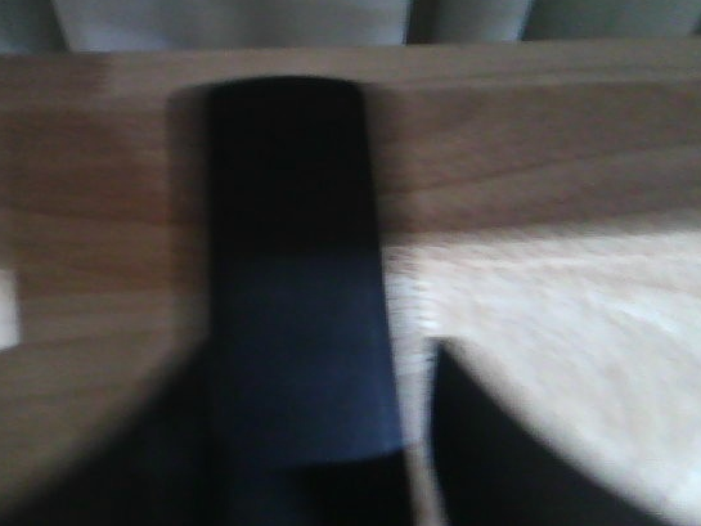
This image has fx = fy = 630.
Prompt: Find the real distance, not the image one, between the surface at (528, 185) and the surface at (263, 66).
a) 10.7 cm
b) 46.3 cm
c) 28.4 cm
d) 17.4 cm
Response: a

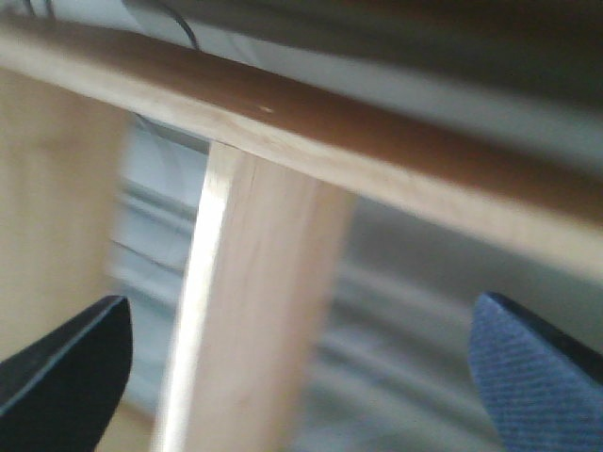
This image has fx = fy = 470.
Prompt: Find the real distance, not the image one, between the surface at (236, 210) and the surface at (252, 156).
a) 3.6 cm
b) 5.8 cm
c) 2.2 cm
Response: a

